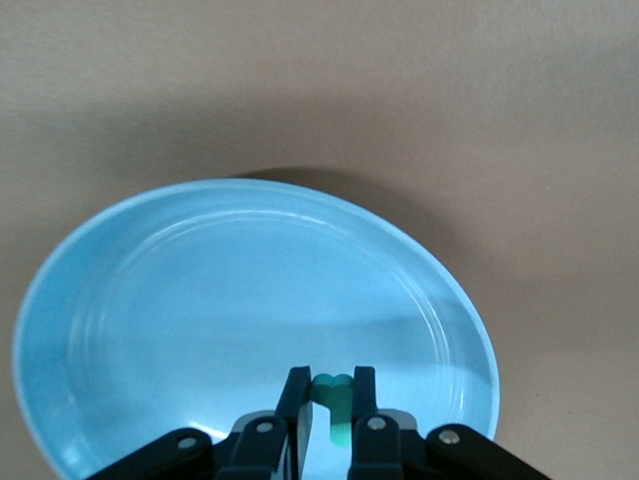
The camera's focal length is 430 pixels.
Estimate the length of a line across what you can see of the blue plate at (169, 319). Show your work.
True span ~ 17.5 cm
Edges: (14, 345), (466, 296)
Apparent span = sqrt((466 - 14)**2 + (345 - 296)**2) = 455 px
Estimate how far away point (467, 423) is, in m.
0.188
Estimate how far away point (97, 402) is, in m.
0.198
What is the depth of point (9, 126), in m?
0.166
